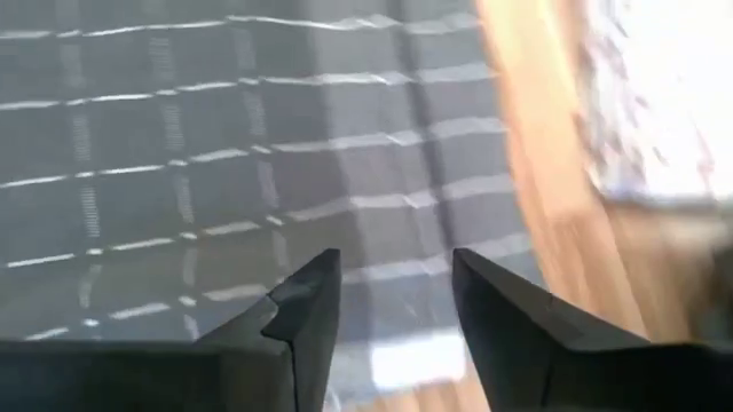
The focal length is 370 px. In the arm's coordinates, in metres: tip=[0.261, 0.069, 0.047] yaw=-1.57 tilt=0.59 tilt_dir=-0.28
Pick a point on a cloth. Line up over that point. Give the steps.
Cloth: at (237, 133)
Going straight down, the gripper lands at: (365, 274)
Gap right in the picture: about -0.058 m
Gap up in the picture: about 0.061 m
Picture right, in the arm's axes = (cos(yaw), sin(yaw)) = (cos(-1.57), sin(-1.57)) = (0.001, -1.000)
Picture up, in the arm's axes = (-sin(yaw), cos(yaw)) = (1.000, 0.001)
Move = gap right * picture right + gap up * picture up = -0.058 * (0.001, -1.000) + 0.061 * (1.000, 0.001) = (0.061, 0.058) m
New position = tip + move = (0.261, 0.069) + (0.061, 0.058) = (0.322, 0.127) m
Length of the move = sqrt(0.061^2 + 0.058^2) = 0.084 m
Lined up before the move (within 0.02 m)? 0.084 >= 0.02, so no
